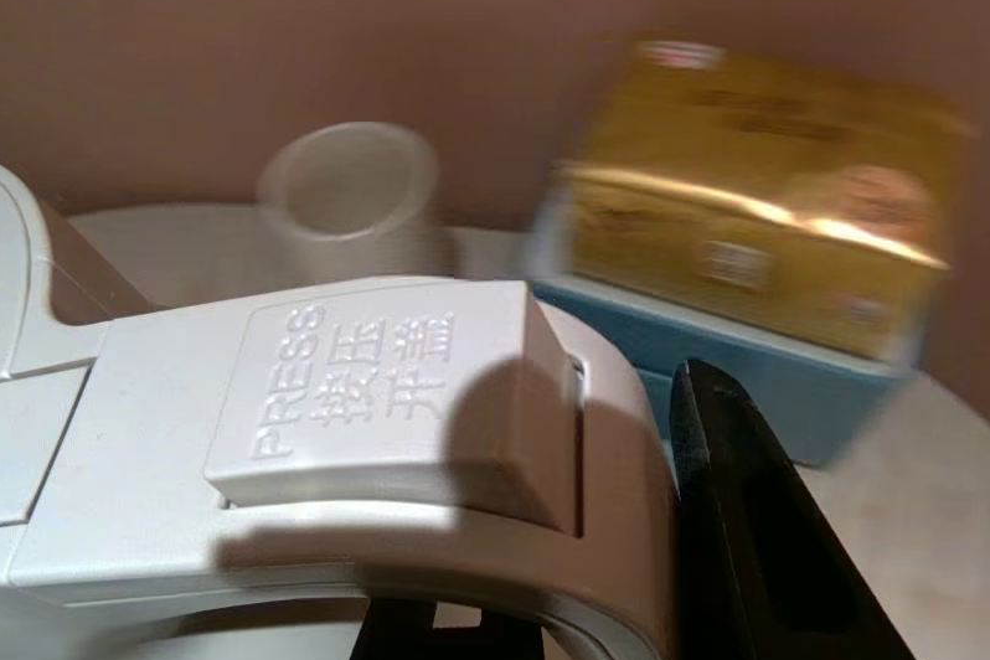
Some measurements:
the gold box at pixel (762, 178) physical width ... 12.9 centimetres.
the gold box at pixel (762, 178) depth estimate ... 28.0 centimetres.
